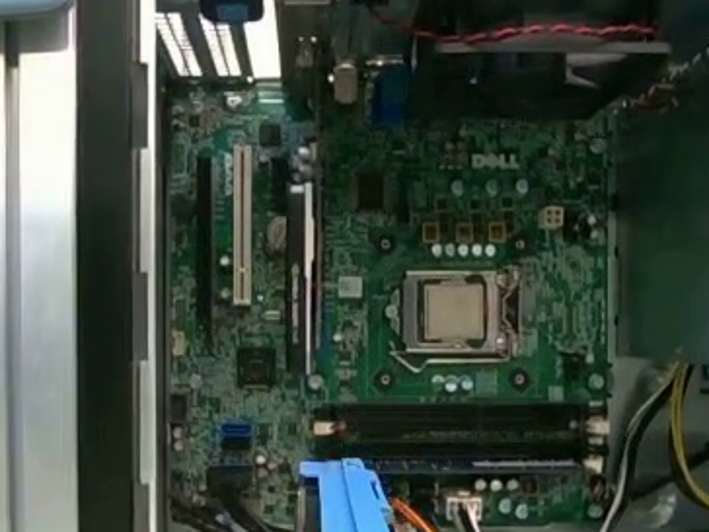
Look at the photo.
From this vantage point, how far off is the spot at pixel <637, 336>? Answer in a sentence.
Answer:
The image puts the spot at pixel <637, 336> at a depth of 422 millimeters.
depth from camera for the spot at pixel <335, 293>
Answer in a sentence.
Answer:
Relative to the camera, the spot at pixel <335, 293> sits at a depth of 428 millimeters.
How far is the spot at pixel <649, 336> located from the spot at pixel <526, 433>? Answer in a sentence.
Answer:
Between the spot at pixel <649, 336> and the spot at pixel <526, 433>, the distance is 82 millimeters.
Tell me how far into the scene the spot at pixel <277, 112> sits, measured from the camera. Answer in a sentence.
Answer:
The camera is separated from the spot at pixel <277, 112> by 435 millimeters.
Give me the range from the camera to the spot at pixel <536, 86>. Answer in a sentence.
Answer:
Along the camera's viewing axis, the spot at pixel <536, 86> is 348 millimeters out.
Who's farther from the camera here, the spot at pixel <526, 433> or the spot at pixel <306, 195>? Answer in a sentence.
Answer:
Between the spot at pixel <526, 433> and the spot at pixel <306, 195>, the more distant from the lens is the spot at pixel <526, 433>.
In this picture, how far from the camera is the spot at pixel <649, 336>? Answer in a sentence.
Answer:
Looking through the camera, the spot at pixel <649, 336> is about 406 millimeters away.
